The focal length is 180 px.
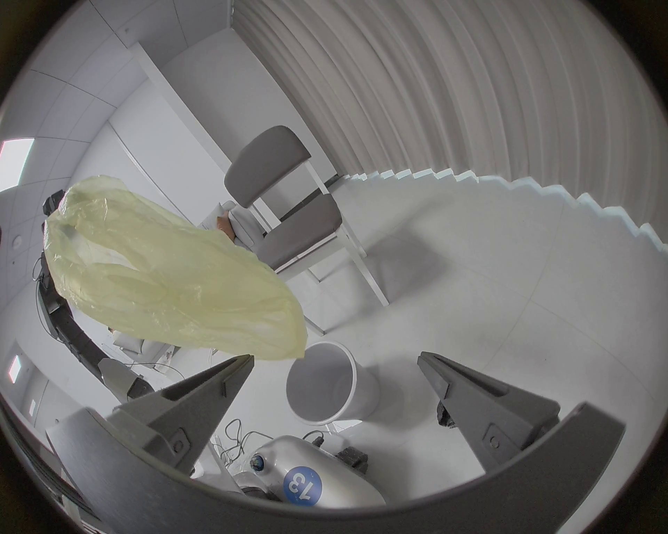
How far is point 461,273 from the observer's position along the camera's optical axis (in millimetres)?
625

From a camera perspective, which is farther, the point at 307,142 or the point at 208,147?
the point at 307,142

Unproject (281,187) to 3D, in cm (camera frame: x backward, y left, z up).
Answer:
(-229.0, 71.7, 108.8)

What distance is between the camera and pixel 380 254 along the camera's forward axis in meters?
0.976

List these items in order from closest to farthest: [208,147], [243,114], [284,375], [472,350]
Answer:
[472,350], [284,375], [208,147], [243,114]

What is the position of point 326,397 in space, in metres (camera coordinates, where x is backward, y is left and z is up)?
(-0.541, 0.025, -0.447)

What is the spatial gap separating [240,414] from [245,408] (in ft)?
0.157

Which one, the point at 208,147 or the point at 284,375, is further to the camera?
the point at 208,147

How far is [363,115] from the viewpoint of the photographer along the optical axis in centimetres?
127.7

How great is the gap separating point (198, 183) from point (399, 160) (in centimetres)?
229.1

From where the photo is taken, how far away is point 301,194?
7.980 ft

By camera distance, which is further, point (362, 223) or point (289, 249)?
point (362, 223)

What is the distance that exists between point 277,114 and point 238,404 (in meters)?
2.951

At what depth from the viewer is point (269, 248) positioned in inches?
25.83

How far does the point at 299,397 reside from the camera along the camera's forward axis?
446 millimetres

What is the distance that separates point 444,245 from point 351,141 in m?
1.538

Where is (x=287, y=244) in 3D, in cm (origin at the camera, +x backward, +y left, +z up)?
(-56.9, 15.0, 7.3)

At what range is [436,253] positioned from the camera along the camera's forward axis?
0.762 meters

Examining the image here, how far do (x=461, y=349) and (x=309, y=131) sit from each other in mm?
2766

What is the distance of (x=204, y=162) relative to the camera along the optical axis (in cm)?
168.3

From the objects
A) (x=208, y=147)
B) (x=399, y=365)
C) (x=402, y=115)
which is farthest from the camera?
(x=208, y=147)

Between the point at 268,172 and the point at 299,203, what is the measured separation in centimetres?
186.3

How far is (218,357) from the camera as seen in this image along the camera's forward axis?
3.798ft
